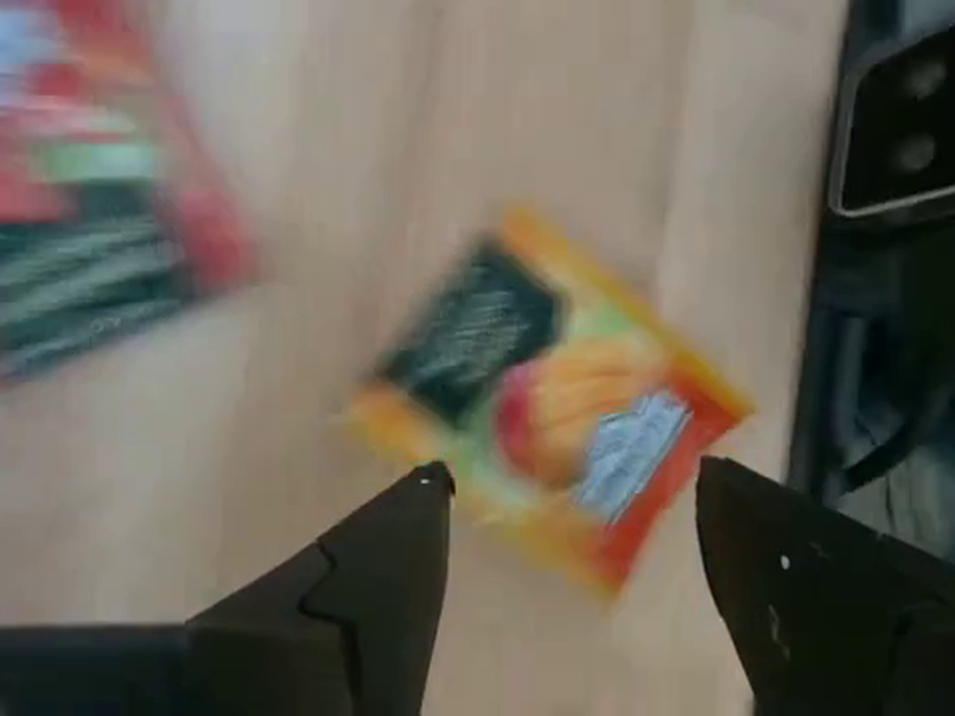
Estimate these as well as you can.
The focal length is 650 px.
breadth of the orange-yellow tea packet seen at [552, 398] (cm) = 7.3
